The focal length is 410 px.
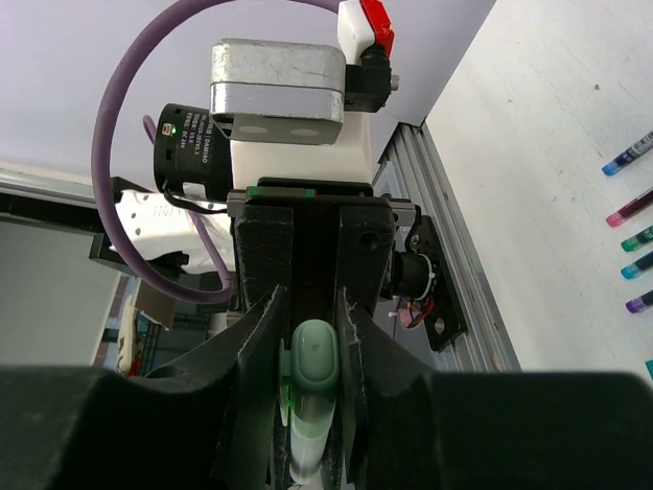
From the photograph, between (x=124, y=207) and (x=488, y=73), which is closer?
(x=124, y=207)

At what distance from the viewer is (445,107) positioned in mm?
634

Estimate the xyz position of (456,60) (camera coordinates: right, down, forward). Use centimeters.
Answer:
(21.2, -30.3, 66.8)

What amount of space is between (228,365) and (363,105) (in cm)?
11.0

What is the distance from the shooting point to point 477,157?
0.533m

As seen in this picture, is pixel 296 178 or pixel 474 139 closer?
pixel 296 178

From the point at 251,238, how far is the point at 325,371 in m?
0.068

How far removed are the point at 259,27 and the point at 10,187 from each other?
0.560m

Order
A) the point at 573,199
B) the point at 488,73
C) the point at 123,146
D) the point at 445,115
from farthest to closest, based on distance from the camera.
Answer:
the point at 123,146
the point at 445,115
the point at 488,73
the point at 573,199

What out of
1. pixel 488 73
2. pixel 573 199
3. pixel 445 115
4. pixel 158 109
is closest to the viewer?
pixel 573 199

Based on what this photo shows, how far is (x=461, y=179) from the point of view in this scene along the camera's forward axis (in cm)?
56.0

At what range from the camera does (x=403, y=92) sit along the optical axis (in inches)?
27.98

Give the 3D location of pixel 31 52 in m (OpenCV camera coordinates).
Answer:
(-0.439, -0.286, 0.609)

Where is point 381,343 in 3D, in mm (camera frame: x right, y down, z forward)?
(12, 22, 92)

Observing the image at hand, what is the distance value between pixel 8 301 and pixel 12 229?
0.572 metres

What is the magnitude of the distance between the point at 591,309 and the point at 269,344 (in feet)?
1.103

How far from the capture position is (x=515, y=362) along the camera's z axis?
415mm

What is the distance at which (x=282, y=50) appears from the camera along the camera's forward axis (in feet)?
0.416

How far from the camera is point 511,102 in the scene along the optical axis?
489 mm

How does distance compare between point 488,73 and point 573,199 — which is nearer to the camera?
point 573,199

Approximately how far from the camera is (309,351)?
4.53 inches

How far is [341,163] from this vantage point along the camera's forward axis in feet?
0.578
